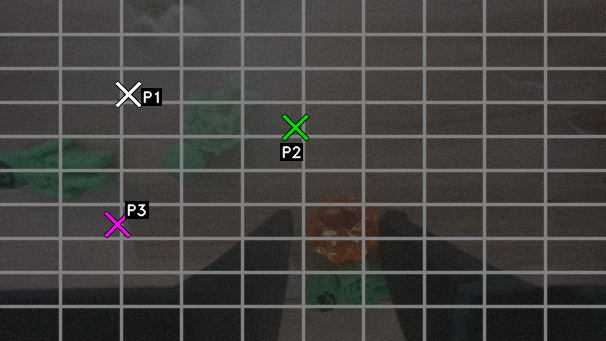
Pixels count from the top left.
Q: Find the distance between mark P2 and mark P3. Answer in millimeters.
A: 73 millimeters
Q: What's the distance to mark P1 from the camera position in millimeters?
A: 89 millimeters
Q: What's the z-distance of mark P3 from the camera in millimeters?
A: 107 millimeters
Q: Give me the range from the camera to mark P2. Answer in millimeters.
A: 92 millimeters
